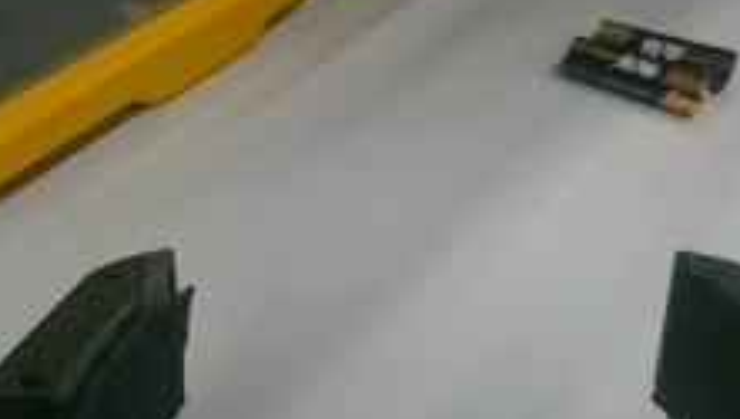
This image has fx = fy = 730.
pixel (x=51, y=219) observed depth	236 mm.
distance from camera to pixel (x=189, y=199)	240 mm.
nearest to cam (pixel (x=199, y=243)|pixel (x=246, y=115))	Pixel (x=199, y=243).
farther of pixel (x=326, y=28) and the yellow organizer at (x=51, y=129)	Pixel (x=326, y=28).
